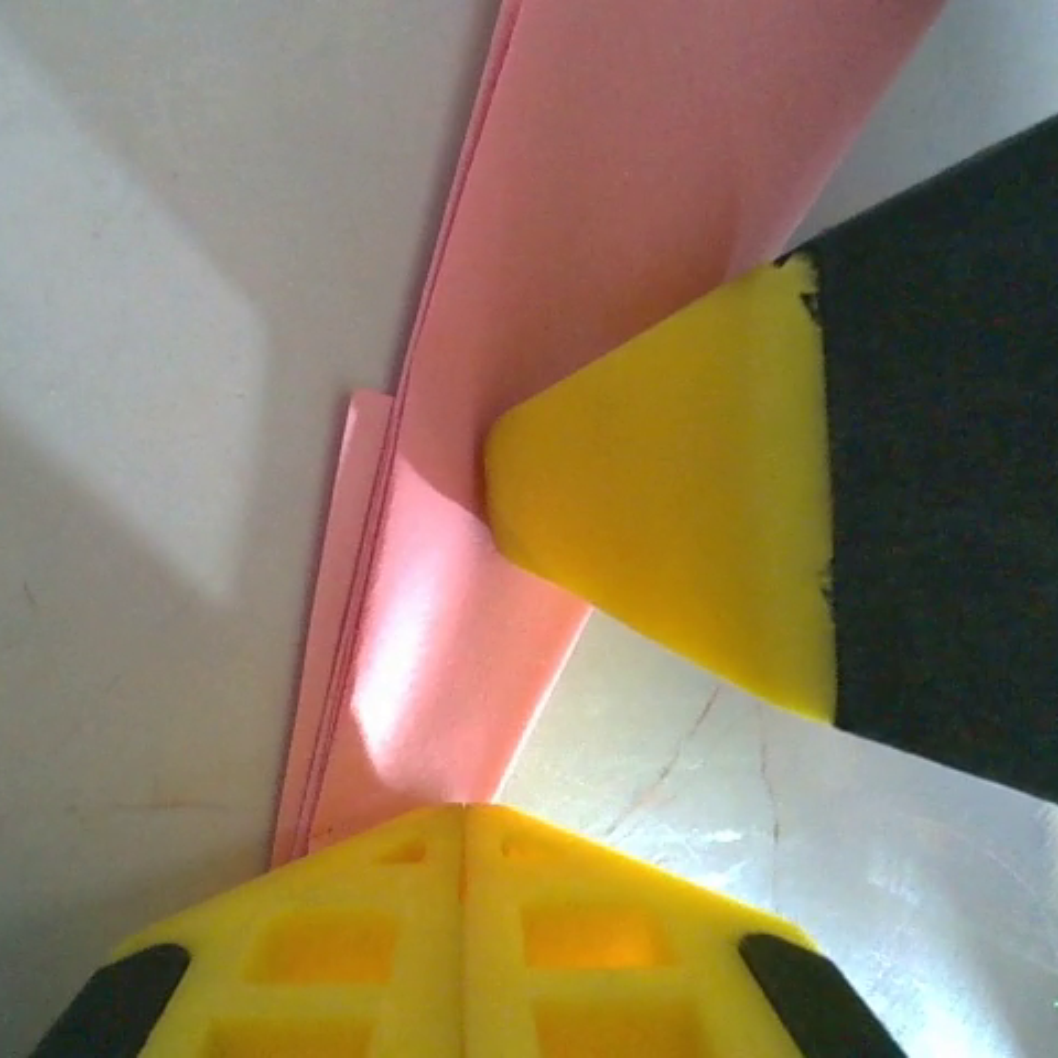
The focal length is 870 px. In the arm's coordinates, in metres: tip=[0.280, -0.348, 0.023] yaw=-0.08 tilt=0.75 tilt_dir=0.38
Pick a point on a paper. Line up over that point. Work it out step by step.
Paper: at (655, 142)
Where the gripper would land: (434, 833)
Error right in the image ≈ 0.031 m
Error up in the image ≈ 0.078 m
Image right, in the arm's axes = (cos(yaw), sin(yaw)) = (cos(-0.08), sin(-0.08)) = (0.997, -0.080)
Image up, in the arm's axes = (-sin(yaw), cos(yaw)) = (0.080, 0.997)
Move = error right × image right + error up × image up = 0.031 × (0.997, -0.080) + 0.078 × (0.080, 0.997) = (0.037, 0.075) m
Target = tip + move = (0.280, -0.348) + (0.037, 0.075) = (0.317, -0.273) m
Length of the move = √(0.037² + 0.075²) = 0.084 m
Already lined up (within 0.02 m)? 0.084 ≥ 0.02, so no
